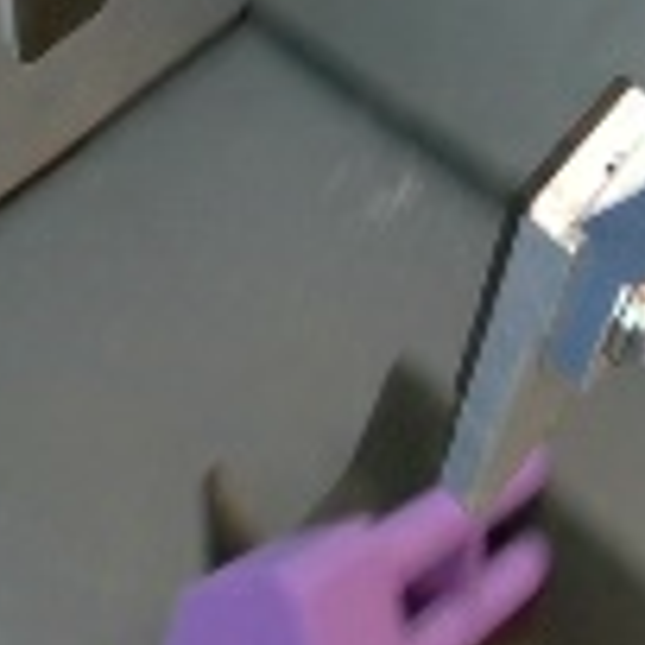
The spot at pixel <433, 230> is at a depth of 48.8 centimetres.
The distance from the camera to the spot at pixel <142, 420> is 41.7 centimetres.
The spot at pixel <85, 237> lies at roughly 47.6 centimetres from the camera.
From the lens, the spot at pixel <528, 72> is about 49.1 centimetres away.
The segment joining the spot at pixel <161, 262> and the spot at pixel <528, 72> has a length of 18.6 centimetres.
